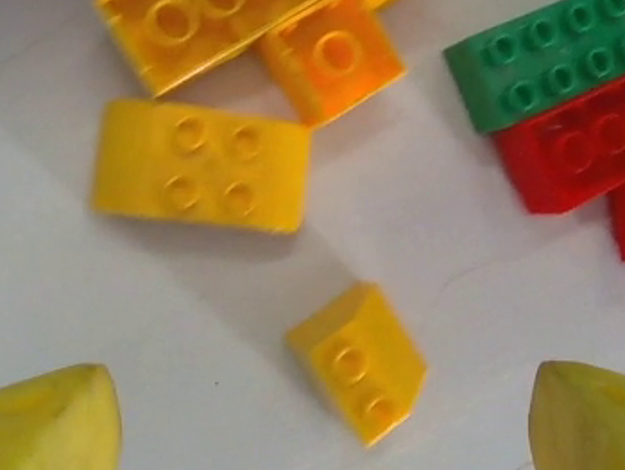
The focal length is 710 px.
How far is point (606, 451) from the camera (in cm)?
7.0
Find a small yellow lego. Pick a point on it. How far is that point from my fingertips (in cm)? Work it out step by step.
Where the fingertips would meet: pixel (324, 399), depth ≈ 9.4 cm
Small yellow lego: pixel (357, 363), depth ≈ 18.9 cm
Forward = object depth - fingertip depth = 18.9 - 9.4 = 9.5 cm
Right of the fingertips ≈ 1.0 cm
Down from the fingertips ≈ 2.6 cm
Straight-line distance = √(forward² + right² + down²) = √(9.5² + 1.0² + 2.6²) = 9.9 cm
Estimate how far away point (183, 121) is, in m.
0.193
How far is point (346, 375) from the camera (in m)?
0.187
